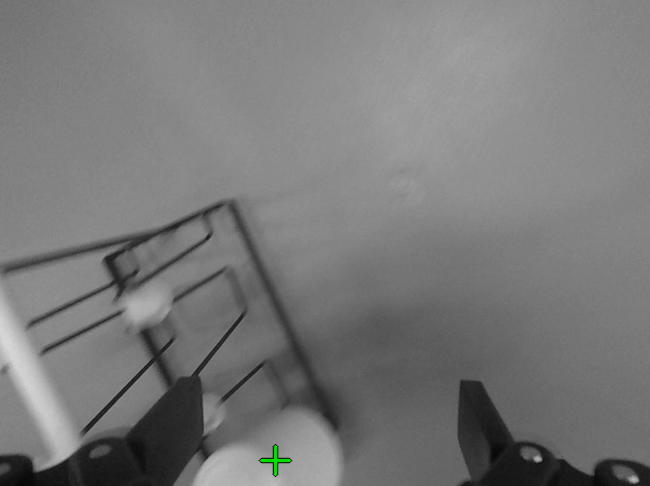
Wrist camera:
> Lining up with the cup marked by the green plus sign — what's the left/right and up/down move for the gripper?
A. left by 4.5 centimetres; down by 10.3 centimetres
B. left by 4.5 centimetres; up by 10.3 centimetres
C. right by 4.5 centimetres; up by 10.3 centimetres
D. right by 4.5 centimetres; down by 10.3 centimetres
A. left by 4.5 centimetres; down by 10.3 centimetres
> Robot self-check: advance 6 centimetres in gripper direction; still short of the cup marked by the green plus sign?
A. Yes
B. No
A. Yes
